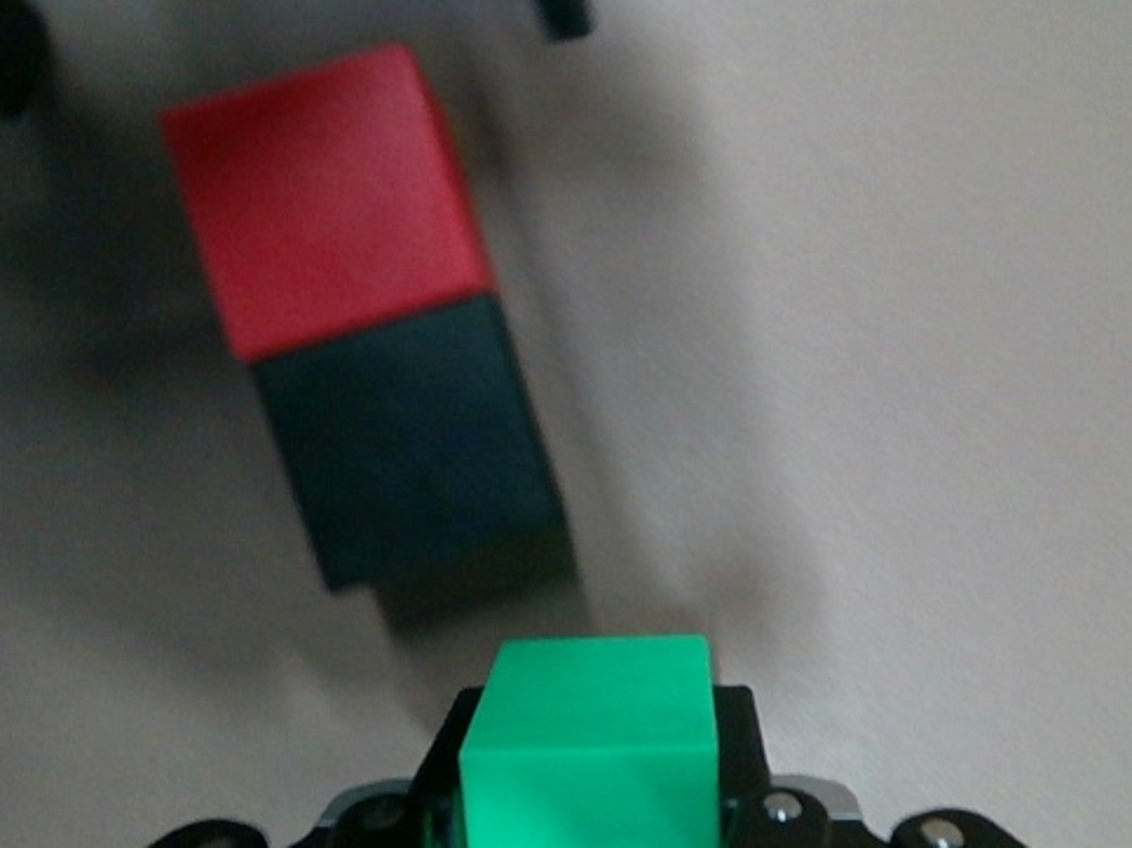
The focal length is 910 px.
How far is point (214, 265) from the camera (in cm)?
11.5
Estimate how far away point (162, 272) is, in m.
0.151
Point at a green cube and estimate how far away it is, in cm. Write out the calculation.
Position in the image: (589, 753)
Edge pixels: (464, 805), (719, 797)
Apparent size = √((719 − 464)² + (805 − 797)²) = 255 px
Actual size ≈ 3.3 cm
Distance = focal length × actual size / apparent size = 910 × 3.3 / 255 = 11.8 cm
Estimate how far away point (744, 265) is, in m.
0.164
